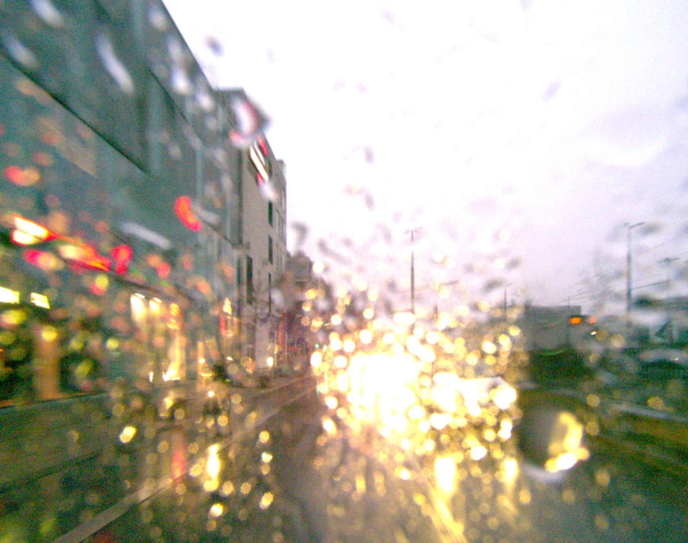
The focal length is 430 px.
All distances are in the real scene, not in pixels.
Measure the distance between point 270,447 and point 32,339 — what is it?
27.6ft

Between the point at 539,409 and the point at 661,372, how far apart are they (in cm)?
416

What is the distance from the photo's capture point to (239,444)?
790 centimetres

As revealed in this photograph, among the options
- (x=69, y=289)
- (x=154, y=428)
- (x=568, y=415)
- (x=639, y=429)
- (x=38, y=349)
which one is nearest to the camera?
(x=639, y=429)

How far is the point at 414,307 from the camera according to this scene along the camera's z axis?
4657 cm

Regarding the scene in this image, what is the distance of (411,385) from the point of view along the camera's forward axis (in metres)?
12.0

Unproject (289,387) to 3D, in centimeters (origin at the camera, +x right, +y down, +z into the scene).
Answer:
(-369, 779, 2820)

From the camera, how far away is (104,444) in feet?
25.9

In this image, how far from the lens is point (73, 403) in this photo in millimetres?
12880

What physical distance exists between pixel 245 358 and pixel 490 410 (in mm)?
24781

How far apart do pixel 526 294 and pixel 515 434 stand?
24.8 m

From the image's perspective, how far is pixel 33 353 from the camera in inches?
461

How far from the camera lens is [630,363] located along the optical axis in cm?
682

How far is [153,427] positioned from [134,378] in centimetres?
751

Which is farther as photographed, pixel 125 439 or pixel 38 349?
pixel 38 349

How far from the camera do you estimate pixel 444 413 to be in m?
8.85

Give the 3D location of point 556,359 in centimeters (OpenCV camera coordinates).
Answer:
(477, 198, 942)

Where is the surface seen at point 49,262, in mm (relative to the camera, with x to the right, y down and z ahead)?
(-8735, -203, 13170)

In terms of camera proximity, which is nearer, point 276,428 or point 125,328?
point 276,428

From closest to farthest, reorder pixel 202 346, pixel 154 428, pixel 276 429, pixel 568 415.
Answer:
pixel 568 415
pixel 276 429
pixel 154 428
pixel 202 346

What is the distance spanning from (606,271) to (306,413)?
16.7m

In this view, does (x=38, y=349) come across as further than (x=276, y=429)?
Yes

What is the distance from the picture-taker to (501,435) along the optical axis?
8.20 meters
